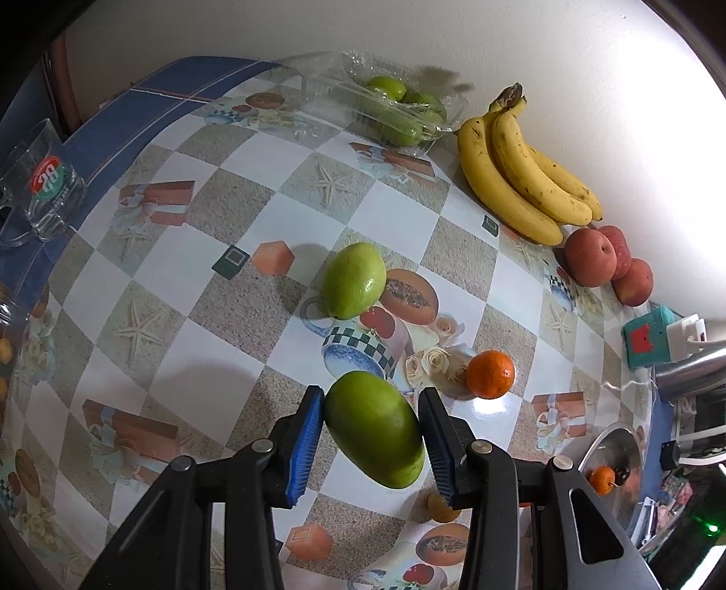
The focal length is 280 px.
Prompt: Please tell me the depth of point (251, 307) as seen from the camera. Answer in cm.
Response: 18.2 centimeters

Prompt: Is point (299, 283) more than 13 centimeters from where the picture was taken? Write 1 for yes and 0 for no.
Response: 1

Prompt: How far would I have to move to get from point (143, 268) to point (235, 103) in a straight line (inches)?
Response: 9.3 inches

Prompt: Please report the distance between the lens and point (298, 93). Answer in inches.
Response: 11.5 inches

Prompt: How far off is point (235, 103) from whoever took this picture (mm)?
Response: 263 millimeters

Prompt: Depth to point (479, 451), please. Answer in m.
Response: 0.067 meters

